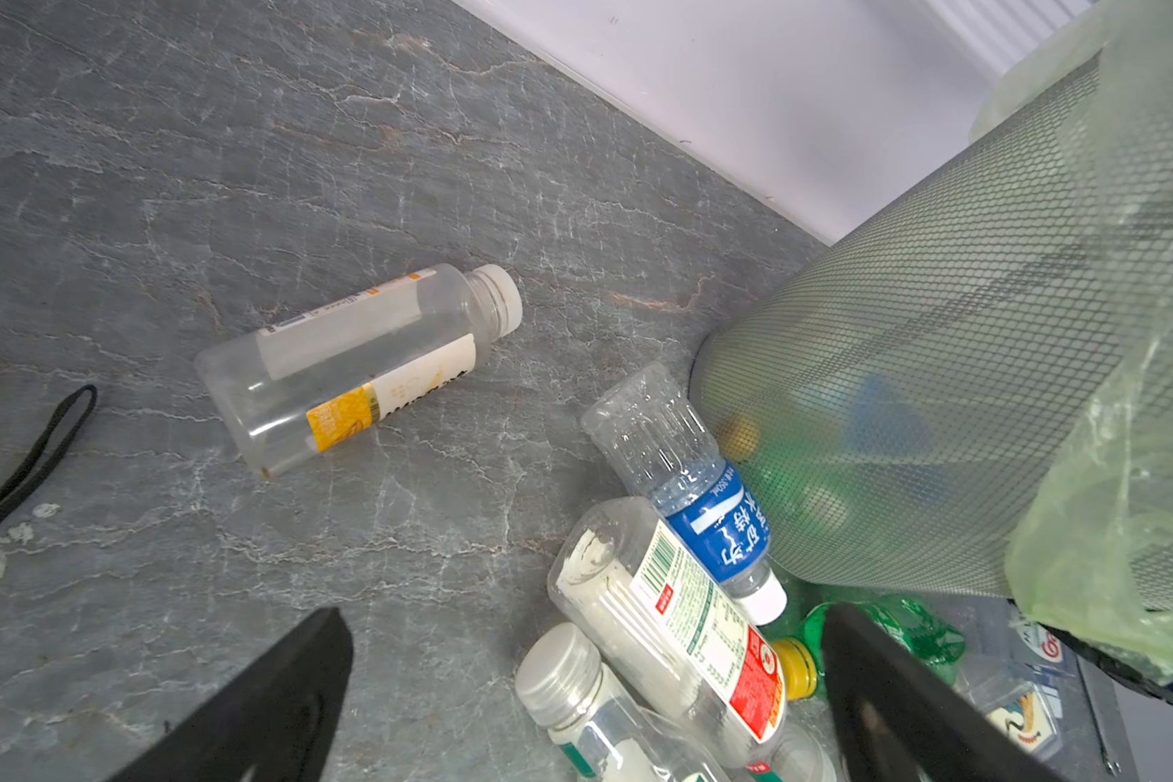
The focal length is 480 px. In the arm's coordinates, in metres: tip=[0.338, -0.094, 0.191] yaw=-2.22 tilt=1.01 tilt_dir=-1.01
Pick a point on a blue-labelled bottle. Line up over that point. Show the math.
Blue-labelled bottle: at (712, 521)
Going straight down, the gripper lands at: (400, 620)
Gap right in the picture ≈ 0.154 m
Gap up in the picture ≈ 0.047 m
Picture right, in the arm's axes = (cos(yaw), sin(yaw)) = (cos(-2.22), sin(-2.22)) = (-0.605, -0.797)
Picture up, in the arm's axes = (-sin(yaw), cos(yaw)) = (0.797, -0.605)
Move = gap right × picture right + gap up × picture up = 0.154 × (-0.605, -0.797) + 0.047 × (0.797, -0.605) = (-0.056, -0.151) m
New position = tip + move = (0.338, -0.094) + (-0.056, -0.151) = (0.282, -0.245) m
Length of the move = √((-0.056)² + (-0.151)²) = 0.161 m
Lined up already (within 0.02 m)? 0.161 ≥ 0.02, so no
